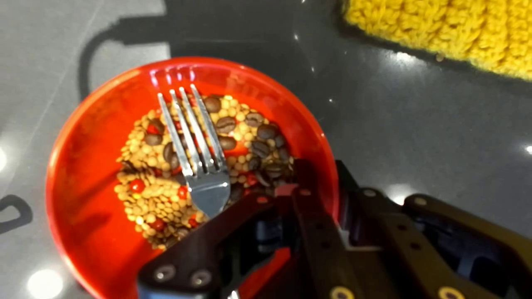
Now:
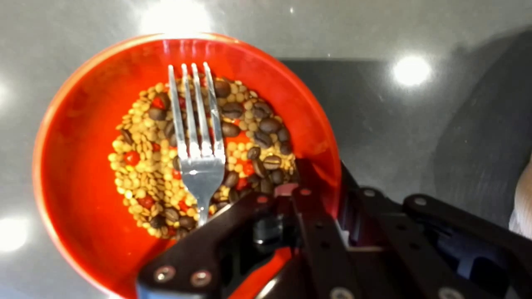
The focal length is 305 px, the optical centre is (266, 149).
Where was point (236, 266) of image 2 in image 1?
on the gripper
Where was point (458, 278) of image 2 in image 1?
on the gripper
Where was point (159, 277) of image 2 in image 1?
on the gripper
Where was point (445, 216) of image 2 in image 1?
on the gripper
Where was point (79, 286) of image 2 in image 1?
out of view
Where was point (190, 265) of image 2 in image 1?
on the gripper
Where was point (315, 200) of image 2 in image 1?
on the gripper
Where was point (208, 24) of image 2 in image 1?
hidden
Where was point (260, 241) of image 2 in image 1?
on the gripper
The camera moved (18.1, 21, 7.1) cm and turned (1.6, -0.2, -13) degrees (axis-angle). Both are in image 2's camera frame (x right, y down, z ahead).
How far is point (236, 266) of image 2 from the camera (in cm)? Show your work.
Match in image 1: it moves with the camera, so can't triangulate
Depth by eye ≈ 10.1 cm
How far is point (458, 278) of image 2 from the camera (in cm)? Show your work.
Match in image 1: it moves with the camera, so can't triangulate
Depth by eye ≈ 7.4 cm
